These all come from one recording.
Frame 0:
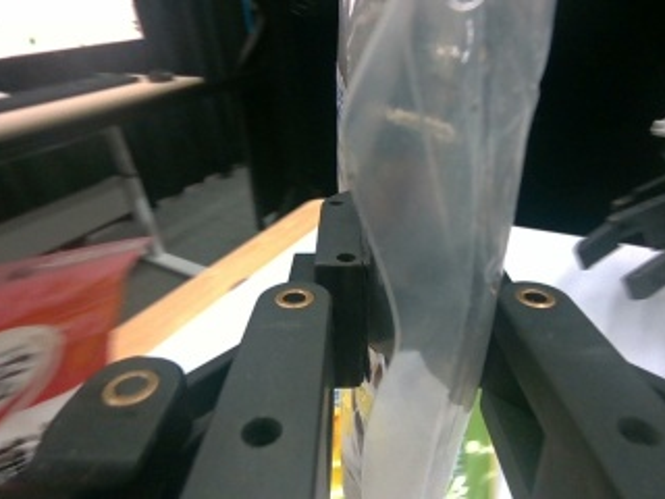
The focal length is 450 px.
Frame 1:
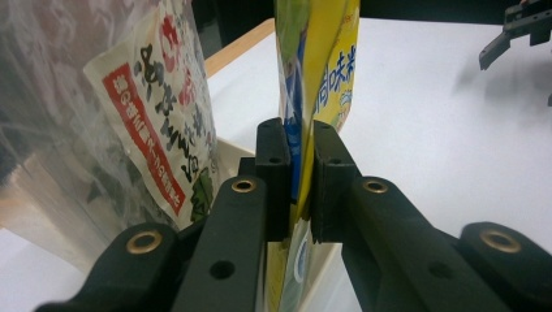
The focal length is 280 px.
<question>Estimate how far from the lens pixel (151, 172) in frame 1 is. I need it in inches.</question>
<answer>4.6 in</answer>
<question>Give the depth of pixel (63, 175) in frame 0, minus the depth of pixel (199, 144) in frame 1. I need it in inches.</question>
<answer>70.1 in</answer>
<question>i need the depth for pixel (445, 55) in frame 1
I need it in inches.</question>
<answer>17.5 in</answer>
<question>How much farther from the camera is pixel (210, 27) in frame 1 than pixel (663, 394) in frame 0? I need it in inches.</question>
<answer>100.0 in</answer>
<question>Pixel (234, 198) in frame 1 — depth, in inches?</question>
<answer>2.8 in</answer>
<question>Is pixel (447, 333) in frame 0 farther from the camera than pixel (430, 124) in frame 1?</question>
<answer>No</answer>
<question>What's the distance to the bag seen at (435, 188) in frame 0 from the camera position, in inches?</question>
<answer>2.8 in</answer>
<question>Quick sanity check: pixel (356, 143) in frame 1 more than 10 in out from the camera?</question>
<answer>Yes</answer>
